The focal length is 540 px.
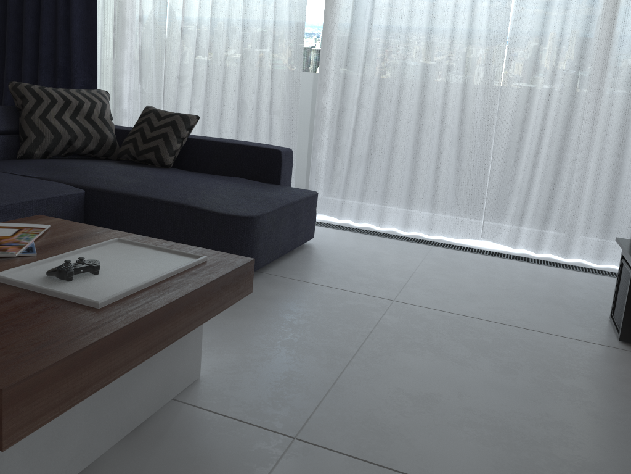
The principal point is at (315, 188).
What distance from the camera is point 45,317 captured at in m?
1.04

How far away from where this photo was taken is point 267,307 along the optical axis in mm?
2078

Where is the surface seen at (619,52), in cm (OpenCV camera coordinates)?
(168, -75, 301)

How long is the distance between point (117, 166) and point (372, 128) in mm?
1556

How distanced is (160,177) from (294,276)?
898 mm

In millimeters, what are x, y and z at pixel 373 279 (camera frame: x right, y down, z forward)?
(268, 422, 2527)

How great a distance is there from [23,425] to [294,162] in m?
3.02

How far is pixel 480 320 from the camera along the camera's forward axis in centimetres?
215

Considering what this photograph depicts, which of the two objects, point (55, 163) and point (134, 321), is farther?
point (55, 163)

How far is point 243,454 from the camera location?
48.1 inches

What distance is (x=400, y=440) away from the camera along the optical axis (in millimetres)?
1324

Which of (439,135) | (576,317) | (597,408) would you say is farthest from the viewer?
(439,135)

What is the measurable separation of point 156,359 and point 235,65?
290 centimetres

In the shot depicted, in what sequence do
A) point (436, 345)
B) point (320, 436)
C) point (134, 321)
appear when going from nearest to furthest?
1. point (134, 321)
2. point (320, 436)
3. point (436, 345)

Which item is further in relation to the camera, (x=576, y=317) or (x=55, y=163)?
(x=55, y=163)

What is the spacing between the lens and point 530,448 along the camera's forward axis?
1.34 meters

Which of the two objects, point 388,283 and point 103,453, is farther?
point 388,283

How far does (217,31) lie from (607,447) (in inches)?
133

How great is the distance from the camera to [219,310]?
1.38m

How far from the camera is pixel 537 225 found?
323 centimetres

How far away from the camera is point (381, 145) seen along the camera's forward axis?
139 inches

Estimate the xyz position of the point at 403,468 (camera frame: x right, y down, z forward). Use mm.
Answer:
(198, 628, 1222)

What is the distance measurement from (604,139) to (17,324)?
306 cm
